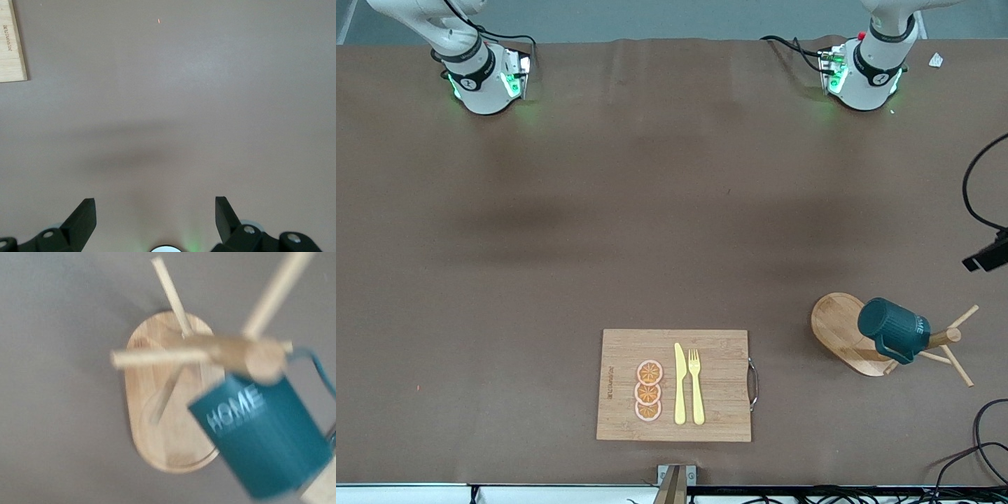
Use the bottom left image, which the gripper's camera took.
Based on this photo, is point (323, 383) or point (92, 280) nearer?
point (92, 280)

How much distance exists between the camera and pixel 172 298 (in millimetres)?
351

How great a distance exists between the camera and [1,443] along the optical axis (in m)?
0.48

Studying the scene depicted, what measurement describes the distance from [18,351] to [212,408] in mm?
293

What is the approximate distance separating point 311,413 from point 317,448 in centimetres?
30.5

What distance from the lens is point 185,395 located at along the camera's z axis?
512 millimetres

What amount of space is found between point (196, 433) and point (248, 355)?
0.31 metres

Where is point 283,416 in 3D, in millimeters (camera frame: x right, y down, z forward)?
(83, 28, 272)

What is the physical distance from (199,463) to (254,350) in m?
0.34

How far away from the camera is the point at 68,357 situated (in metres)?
0.48

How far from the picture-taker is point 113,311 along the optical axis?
48.8cm

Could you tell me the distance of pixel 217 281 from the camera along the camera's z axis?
0.51 meters

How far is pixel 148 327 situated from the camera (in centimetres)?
49.0

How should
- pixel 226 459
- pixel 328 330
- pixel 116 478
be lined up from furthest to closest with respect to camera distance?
1. pixel 328 330
2. pixel 116 478
3. pixel 226 459

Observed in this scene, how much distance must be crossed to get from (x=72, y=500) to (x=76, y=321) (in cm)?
24.3

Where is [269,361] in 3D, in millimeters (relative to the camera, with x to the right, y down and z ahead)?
(59, -9, 224)

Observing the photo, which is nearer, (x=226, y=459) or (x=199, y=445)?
(x=226, y=459)

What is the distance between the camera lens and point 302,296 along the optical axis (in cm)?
53.6

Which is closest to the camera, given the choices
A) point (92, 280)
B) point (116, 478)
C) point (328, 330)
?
point (92, 280)

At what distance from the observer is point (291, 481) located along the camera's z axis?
27.2cm

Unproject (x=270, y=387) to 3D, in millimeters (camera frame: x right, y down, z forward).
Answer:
(74, 7, 274)

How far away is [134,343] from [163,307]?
6.1cm

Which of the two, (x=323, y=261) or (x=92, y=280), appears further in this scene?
(x=323, y=261)
